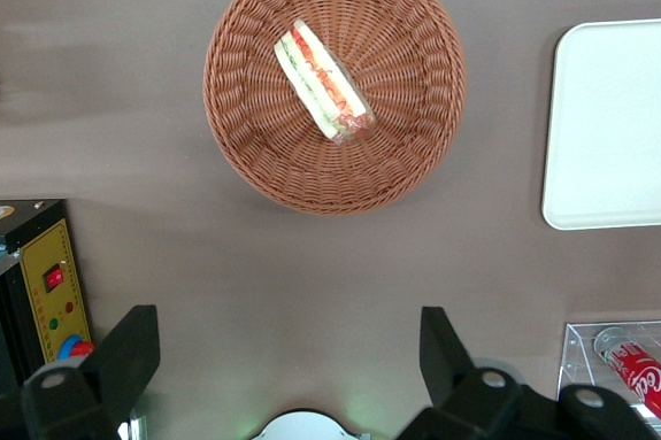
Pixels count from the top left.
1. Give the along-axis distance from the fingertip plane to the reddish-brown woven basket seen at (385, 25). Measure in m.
0.383 m
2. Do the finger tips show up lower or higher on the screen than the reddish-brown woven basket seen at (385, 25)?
lower
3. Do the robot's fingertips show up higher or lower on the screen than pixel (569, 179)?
lower
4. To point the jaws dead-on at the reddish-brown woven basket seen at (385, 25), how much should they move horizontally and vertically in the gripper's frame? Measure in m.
0.083 m right, 0.159 m up
